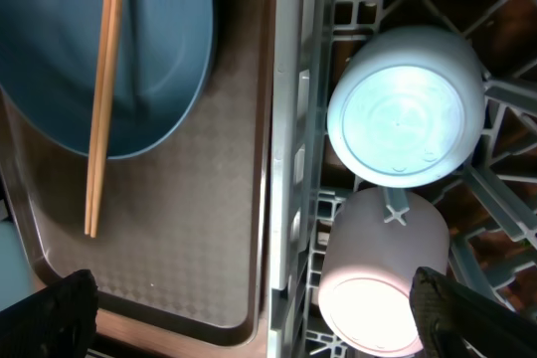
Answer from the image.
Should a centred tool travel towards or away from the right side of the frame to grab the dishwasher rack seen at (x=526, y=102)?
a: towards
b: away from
a
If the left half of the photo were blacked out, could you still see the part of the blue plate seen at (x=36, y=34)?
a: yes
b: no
b
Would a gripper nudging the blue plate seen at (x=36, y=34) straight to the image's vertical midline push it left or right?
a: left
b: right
b
